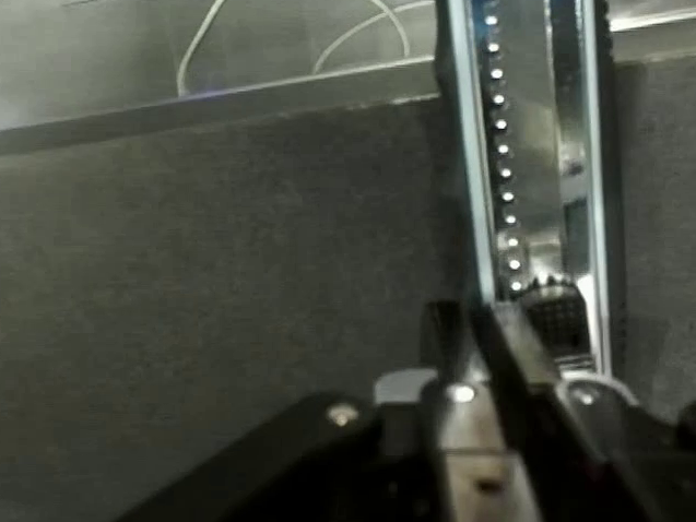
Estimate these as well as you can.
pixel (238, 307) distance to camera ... 194 mm
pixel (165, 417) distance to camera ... 207 mm
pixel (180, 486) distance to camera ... 102 mm
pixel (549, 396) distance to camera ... 132 mm
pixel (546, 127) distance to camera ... 159 mm
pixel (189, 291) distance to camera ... 193 mm
